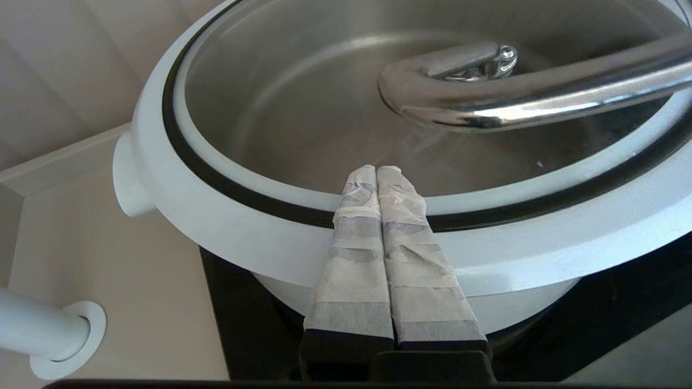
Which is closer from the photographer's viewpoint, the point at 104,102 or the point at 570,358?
the point at 570,358

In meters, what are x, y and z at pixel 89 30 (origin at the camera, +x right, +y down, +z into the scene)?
(-0.237, -0.153, 0.321)

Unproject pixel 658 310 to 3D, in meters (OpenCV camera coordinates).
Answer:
(0.201, 0.074, 0.226)

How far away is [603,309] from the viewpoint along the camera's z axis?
230mm

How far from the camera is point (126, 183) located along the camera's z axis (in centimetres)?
21.8

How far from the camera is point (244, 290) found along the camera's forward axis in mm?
272

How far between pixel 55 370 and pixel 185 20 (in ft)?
1.05

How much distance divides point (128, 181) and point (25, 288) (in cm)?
18.8

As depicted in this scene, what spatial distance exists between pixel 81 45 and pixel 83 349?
27.0 centimetres

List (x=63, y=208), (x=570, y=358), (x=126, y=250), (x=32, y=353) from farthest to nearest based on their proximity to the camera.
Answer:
(x=63, y=208) > (x=126, y=250) > (x=32, y=353) > (x=570, y=358)

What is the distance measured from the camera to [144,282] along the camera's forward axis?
28.9 cm

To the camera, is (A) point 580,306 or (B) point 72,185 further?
(B) point 72,185

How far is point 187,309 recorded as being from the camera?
0.27 metres

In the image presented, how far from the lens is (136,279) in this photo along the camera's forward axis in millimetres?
292

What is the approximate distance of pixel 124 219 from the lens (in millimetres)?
330

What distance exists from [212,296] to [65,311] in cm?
11.0

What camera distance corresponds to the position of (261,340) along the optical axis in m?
0.25
